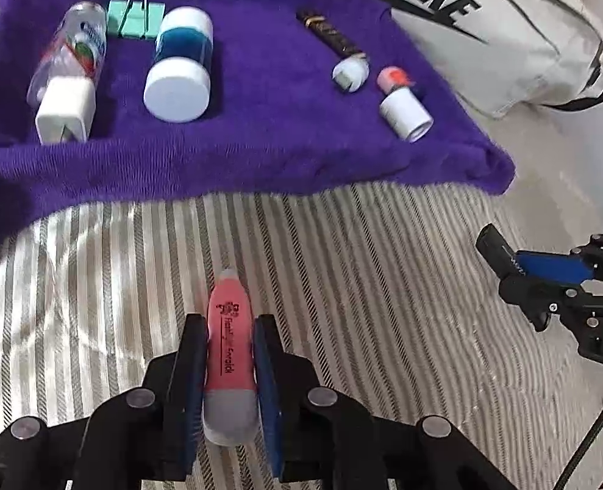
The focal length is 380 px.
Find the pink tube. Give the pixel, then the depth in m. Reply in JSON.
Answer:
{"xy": [229, 350], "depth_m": 0.113}

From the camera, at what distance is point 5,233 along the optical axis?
133mm

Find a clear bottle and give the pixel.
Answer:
(72, 51)

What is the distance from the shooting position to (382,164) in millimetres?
209

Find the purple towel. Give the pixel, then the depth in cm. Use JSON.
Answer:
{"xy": [234, 149], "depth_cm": 16.3}

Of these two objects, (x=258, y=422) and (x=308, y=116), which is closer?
(x=258, y=422)

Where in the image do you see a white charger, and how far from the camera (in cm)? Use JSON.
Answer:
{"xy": [66, 110], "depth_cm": 14.2}

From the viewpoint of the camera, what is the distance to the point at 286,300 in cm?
17.9

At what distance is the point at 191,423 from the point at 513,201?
0.335 metres

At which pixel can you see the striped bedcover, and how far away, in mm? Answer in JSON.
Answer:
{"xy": [356, 271], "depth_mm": 203}

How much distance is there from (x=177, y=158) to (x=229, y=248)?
51 mm

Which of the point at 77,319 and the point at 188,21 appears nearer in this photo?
the point at 77,319

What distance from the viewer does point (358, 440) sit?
0.227ft

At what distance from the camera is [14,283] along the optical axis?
129mm

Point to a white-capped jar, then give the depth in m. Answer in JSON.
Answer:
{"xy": [180, 66], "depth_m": 0.169}

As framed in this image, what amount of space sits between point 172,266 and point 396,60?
271mm

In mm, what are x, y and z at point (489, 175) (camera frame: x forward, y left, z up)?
(274, -156, 53)

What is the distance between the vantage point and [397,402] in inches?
6.95

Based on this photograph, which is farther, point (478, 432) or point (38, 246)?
point (478, 432)

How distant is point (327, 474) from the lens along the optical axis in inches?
2.53

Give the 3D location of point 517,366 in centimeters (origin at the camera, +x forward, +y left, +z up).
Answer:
(22.3, -15.6, -8.4)

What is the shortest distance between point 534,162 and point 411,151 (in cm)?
27.8

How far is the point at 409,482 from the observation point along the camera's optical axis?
0.069 meters
